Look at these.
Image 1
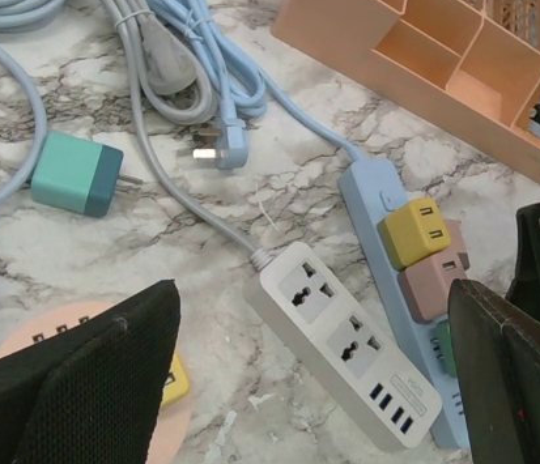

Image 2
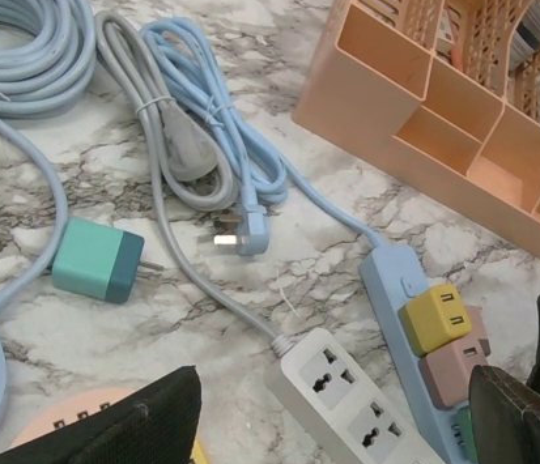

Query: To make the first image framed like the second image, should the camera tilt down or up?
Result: Up
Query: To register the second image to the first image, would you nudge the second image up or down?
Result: Up
